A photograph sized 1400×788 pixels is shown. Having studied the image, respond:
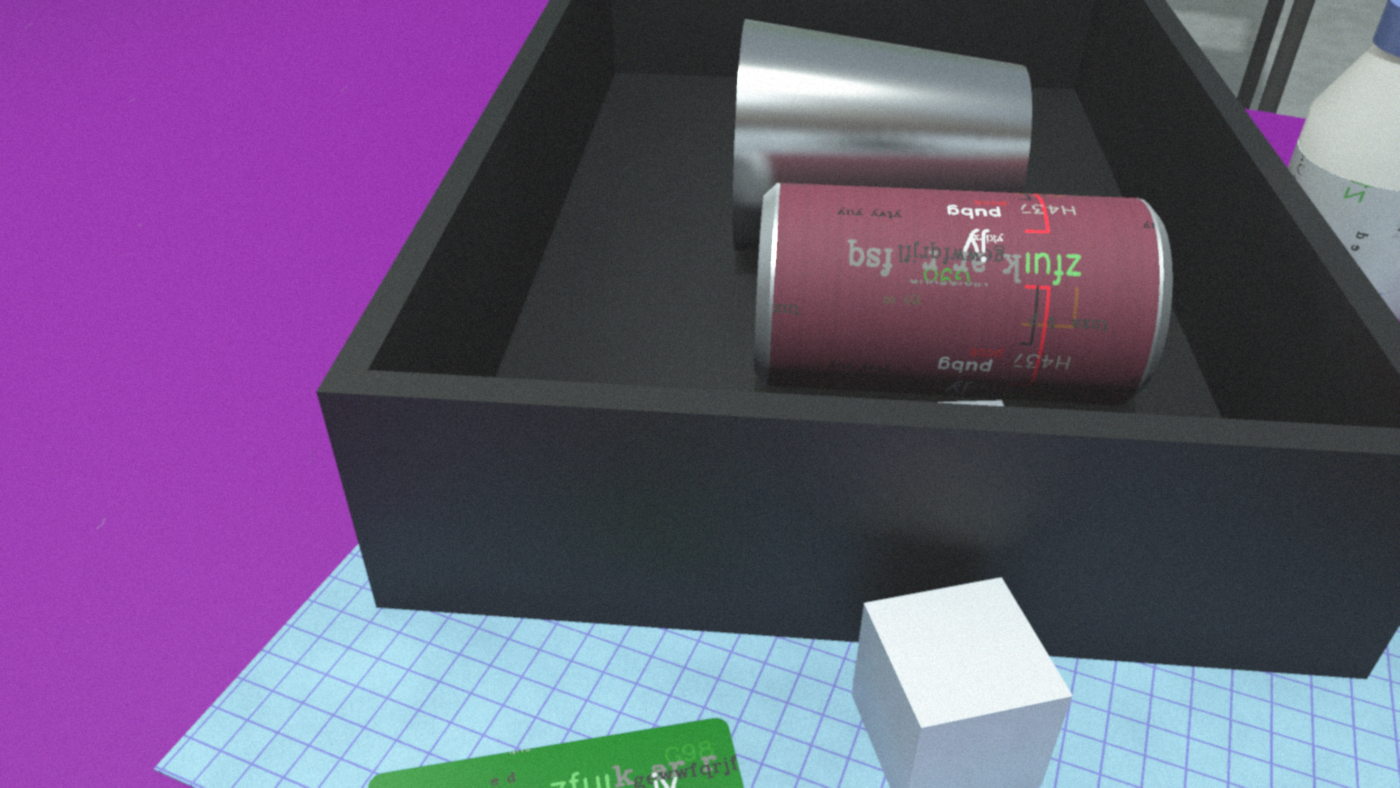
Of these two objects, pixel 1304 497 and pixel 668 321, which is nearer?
pixel 1304 497

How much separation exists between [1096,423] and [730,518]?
0.09 meters

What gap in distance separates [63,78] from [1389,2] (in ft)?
2.01

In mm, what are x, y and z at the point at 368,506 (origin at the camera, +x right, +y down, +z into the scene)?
(-83, 28, 272)

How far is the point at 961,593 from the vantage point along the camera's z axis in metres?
0.26

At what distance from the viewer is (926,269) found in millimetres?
322

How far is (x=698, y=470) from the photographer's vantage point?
254 mm

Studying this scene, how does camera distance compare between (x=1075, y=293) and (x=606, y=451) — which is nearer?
(x=606, y=451)

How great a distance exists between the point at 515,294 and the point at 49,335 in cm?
17.2

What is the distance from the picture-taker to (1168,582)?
0.863 feet

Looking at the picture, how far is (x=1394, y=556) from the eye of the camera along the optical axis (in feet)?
0.82

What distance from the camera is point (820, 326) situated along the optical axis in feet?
1.07

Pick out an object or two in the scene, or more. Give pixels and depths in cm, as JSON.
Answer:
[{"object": "can", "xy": [961, 293], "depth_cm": 32.1}]

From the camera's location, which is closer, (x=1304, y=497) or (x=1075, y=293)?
(x=1304, y=497)

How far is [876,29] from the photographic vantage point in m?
0.56

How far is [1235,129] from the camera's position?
1.183ft

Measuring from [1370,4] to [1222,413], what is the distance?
3033 millimetres

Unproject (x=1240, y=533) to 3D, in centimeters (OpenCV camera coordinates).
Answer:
(12.5, 3.2, 25.1)
